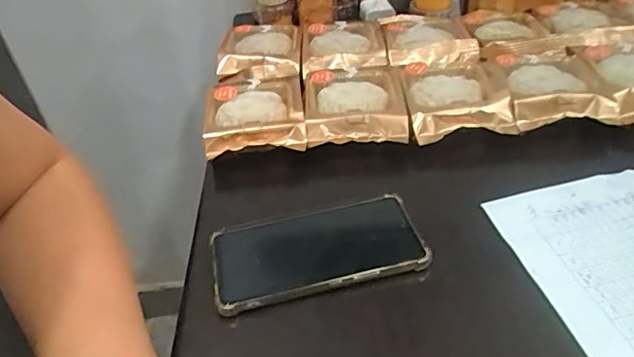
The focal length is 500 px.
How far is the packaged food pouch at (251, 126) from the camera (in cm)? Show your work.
Edge pixels: (203, 123), (305, 123)
True size ~ 10.7 cm
Size in the image = 305 - 203 = 102 px
Distance from the camera = focal length * true size / size in the image = 500 * 10.7 / 102 = 52.5 cm
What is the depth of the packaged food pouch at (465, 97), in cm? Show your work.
Edge pixels: (407, 105), (509, 93)
True size ~ 10.5 cm
Size in the image = sqrt((509 - 407)**2 + (105 - 93)**2) = 103 px
Distance from the camera = focal length * true size / size in the image = 500 * 10.5 / 103 = 51.0 cm
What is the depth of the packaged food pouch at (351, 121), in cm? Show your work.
Edge pixels: (304, 107), (406, 107)
True size ~ 10.7 cm
Size in the image = 406 - 304 = 102 px
Distance from the camera = focal length * true size / size in the image = 500 * 10.7 / 102 = 52.5 cm
